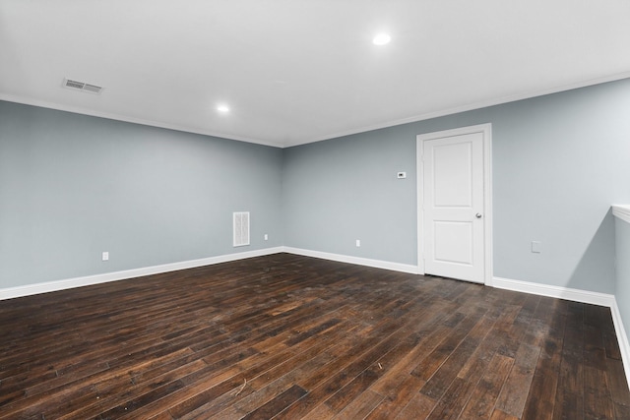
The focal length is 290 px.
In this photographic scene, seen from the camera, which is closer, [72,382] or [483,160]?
[72,382]

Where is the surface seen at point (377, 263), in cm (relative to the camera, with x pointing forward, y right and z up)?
(504, 109, -93)

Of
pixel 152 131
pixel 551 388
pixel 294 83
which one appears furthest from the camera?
pixel 152 131

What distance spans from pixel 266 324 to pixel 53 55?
3.10 meters

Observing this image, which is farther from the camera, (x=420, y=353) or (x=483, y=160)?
(x=483, y=160)

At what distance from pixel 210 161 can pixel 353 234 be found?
120 inches

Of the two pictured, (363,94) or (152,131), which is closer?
(363,94)

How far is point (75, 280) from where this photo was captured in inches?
157

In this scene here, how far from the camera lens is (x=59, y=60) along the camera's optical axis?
2664 millimetres

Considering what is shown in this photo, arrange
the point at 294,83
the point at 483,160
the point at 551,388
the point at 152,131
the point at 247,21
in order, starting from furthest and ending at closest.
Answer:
the point at 152,131
the point at 483,160
the point at 294,83
the point at 247,21
the point at 551,388

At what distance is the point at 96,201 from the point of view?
420 cm

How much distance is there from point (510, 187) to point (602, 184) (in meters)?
0.85

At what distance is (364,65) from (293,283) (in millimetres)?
2868

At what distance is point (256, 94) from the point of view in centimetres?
355

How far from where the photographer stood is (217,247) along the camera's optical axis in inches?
218

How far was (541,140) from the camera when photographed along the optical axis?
3496 mm

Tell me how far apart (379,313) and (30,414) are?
261 cm

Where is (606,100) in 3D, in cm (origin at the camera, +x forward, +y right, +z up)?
(314, 318, 119)

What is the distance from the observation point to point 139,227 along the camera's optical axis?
4590mm

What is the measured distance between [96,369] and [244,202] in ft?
13.7

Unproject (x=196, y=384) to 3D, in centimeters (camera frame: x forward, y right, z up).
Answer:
(181, -75, -110)

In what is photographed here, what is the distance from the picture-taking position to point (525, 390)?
1745 mm

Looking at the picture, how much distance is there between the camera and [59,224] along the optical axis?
389 cm
